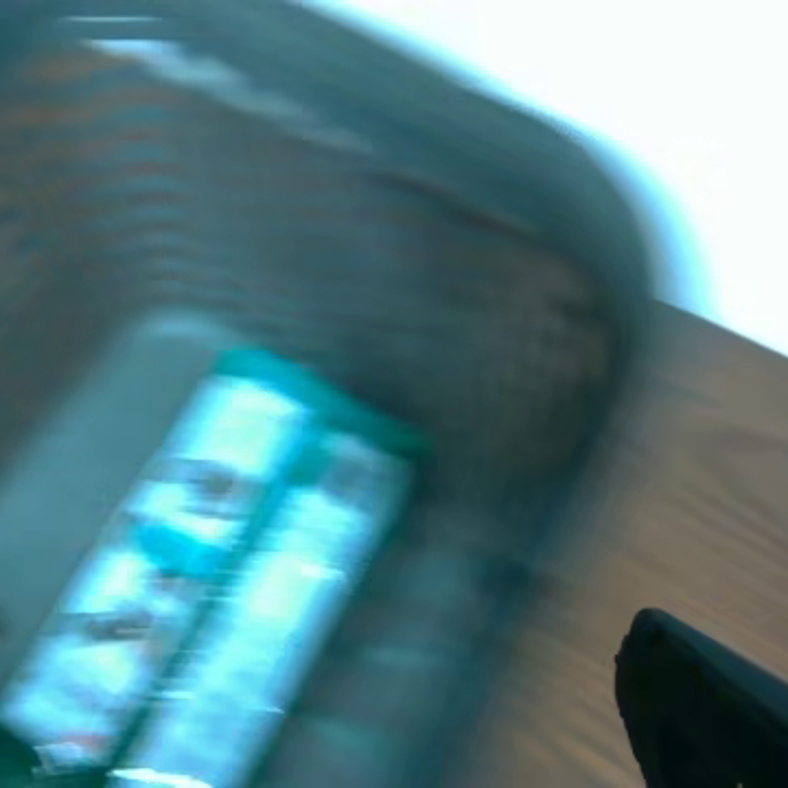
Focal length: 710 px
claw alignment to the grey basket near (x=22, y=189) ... Left by 0.14 m and up by 0.01 m.
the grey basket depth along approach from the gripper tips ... 0.28 m.
